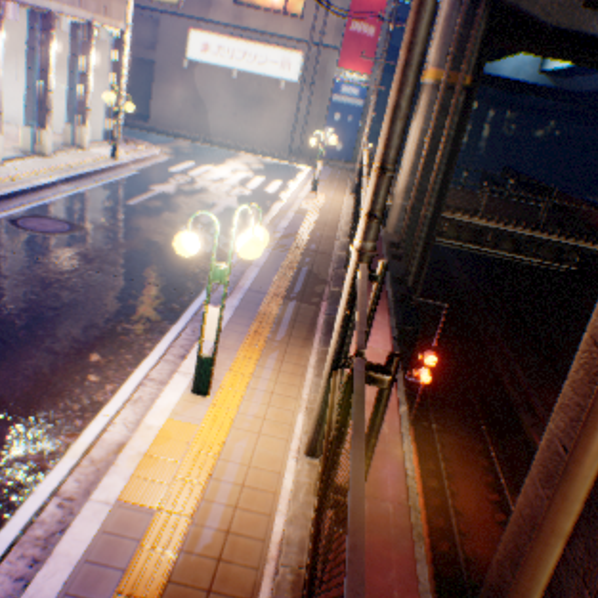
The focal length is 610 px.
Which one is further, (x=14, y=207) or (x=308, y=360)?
(x=14, y=207)

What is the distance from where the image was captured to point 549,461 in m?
4.69

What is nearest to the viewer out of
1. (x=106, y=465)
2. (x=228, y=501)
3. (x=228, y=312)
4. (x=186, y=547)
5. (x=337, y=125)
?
(x=186, y=547)

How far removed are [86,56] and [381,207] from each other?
19.3 meters

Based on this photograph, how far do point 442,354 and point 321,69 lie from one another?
53.4 ft

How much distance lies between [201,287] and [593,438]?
29.7 ft

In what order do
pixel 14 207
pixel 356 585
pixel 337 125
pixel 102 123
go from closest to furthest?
pixel 356 585 < pixel 14 207 < pixel 102 123 < pixel 337 125

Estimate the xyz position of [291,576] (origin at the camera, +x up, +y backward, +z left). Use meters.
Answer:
(-2.28, -4.89, 0.06)

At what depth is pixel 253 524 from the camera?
17.8 ft

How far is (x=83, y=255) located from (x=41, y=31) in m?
10.1

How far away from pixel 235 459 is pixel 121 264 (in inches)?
270

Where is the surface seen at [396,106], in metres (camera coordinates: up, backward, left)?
(1.67, -5.42, -0.85)

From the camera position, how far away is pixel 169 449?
6.25 meters

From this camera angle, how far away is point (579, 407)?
4.40 meters

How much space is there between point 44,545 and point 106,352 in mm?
3777

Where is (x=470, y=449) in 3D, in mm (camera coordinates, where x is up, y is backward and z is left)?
(-5586, -22271, -6315)

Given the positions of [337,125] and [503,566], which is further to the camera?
[337,125]

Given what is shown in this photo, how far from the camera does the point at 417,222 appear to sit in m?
23.6

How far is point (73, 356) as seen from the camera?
8.18 metres

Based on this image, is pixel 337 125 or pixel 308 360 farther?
pixel 337 125

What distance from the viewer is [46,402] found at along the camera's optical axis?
7015 mm

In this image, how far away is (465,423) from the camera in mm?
24137

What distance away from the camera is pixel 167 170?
2318 cm
